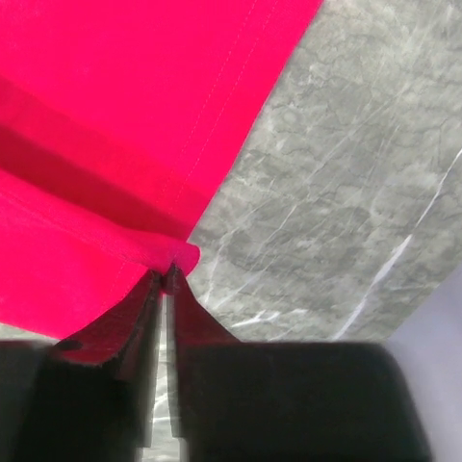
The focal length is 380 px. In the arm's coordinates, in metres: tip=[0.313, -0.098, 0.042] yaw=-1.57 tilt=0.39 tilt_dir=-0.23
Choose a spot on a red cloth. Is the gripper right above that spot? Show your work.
Red cloth: at (51, 141)
Where the gripper would land: (161, 245)
Error right in the picture ≈ -0.042 m
Error up in the picture ≈ 0.048 m
Picture right, in the arm's axes = (cos(yaw), sin(yaw)) = (cos(-1.57), sin(-1.57)) = (0.001, -1.000)
Picture up, in the arm's axes = (-sin(yaw), cos(yaw)) = (1.000, 0.001)
Move = error right × picture right + error up × picture up = -0.042 × (0.001, -1.000) + 0.048 × (1.000, 0.001) = (0.048, 0.042) m
Goal = tip + move = (0.313, -0.098) + (0.048, 0.042) = (0.361, -0.056) m
Length of the move = √(0.048² + 0.042²) = 0.064 m
Lined up (within 0.02 m)? 0.064 ≥ 0.02, so no
